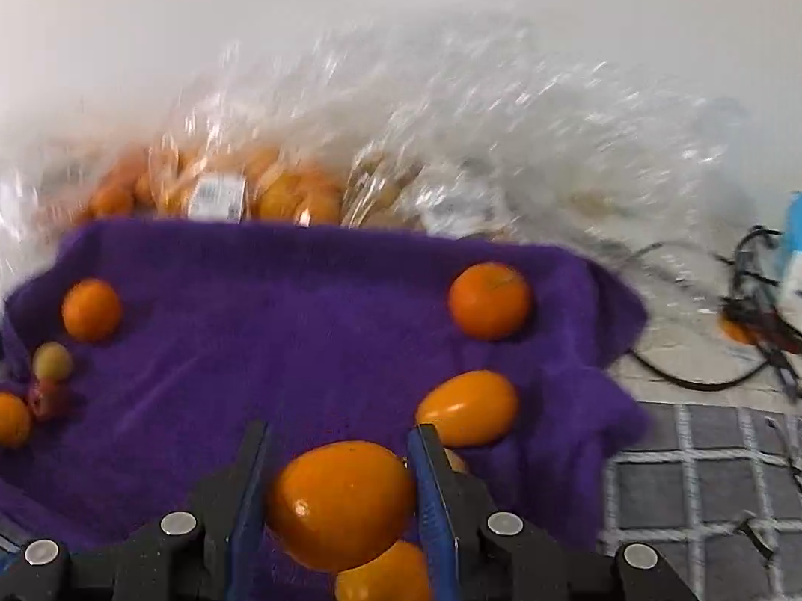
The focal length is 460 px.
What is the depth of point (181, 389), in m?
0.226
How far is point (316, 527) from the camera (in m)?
0.092
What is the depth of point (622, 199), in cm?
27.1
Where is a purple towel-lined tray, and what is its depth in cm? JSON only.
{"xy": [325, 335], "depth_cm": 24.6}
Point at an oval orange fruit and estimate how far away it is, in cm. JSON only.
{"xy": [491, 294], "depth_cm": 21.7}
